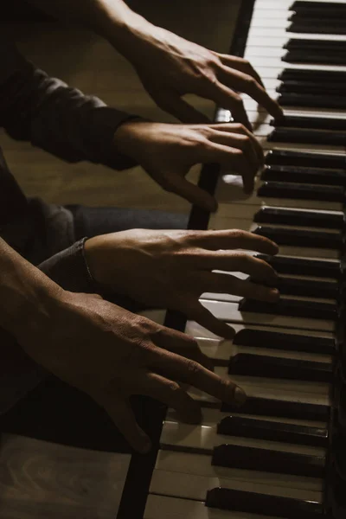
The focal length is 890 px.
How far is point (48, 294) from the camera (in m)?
0.783
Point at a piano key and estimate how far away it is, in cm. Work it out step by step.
Position in the image: (208, 483)
Opposite edges: (152, 482), (320, 501)
Apparent span = sqrt((320 - 152)^2 + (501 - 482)^2) = 169 px
True span: about 14.1 cm
Depth = focal length * true span / apparent span = 890 * 14.1 / 169 = 74.3 cm
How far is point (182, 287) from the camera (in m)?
0.829
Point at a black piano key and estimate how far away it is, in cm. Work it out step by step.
Position in the image: (268, 460)
Opposite edges: (213, 454), (324, 467)
Apparent span = sqrt((324 - 213)^2 + (467 - 454)^2) = 112 px
True span: about 9.4 cm
Depth = focal length * true span / apparent span = 890 * 9.4 / 112 = 74.7 cm
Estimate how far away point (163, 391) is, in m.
0.755
